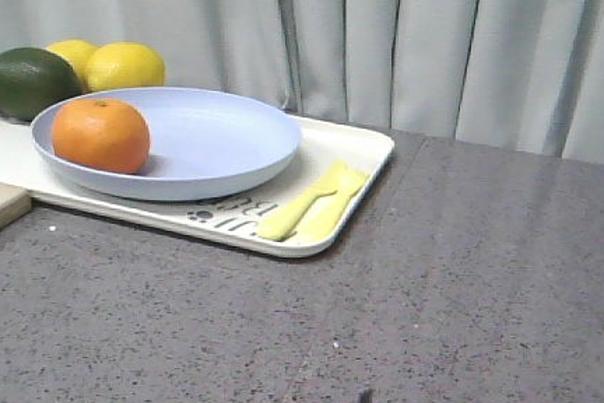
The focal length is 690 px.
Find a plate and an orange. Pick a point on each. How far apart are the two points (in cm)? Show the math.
Plate: pixel (220, 144), depth: about 65.6 cm
Orange: pixel (98, 133), depth: about 51.8 cm
Difference in the image plane: about 7.0 cm
Depth difference = 65.6 - 51.8 = 13.8 cm
Distance = sqrt(difference in the image plane^2 + depth difference^2) = sqrt(7.0^2 + 13.8^2) = 15.5 cm
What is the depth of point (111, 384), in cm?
36.4
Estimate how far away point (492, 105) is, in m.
0.714
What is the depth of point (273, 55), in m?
0.741
